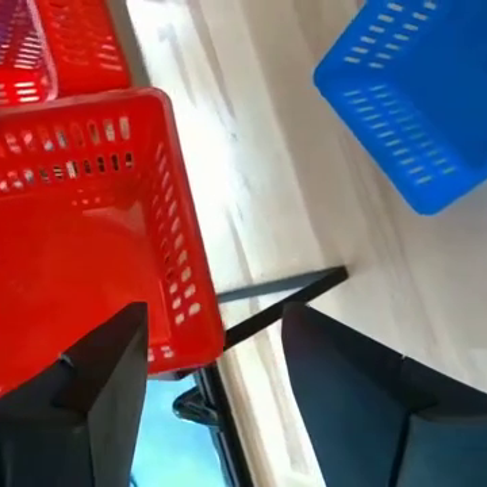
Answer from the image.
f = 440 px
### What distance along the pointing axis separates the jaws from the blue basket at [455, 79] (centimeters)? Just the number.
18.8

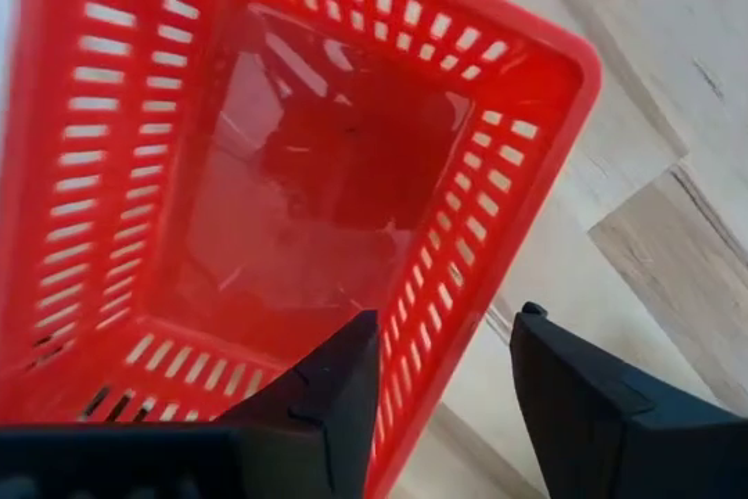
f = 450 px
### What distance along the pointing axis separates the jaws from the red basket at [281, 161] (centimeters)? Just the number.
5.7

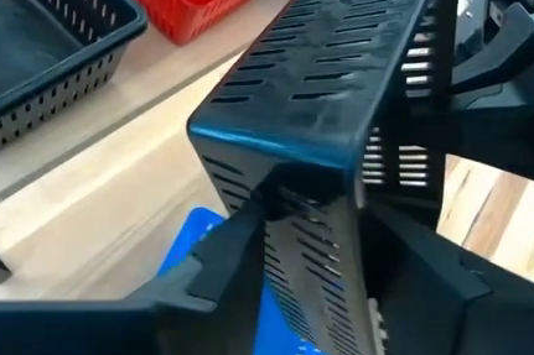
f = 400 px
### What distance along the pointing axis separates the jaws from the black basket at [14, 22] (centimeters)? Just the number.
15.0

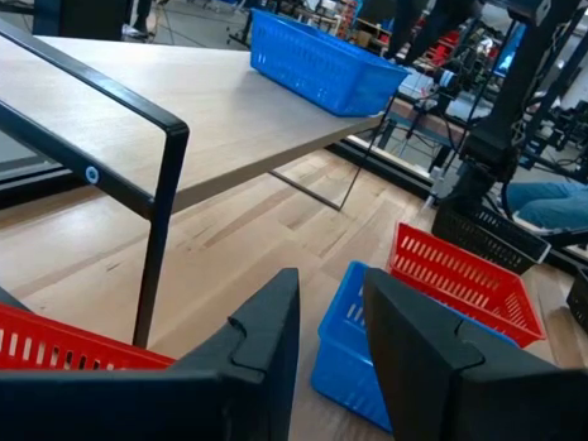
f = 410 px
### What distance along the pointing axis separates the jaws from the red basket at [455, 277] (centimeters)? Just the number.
32.7

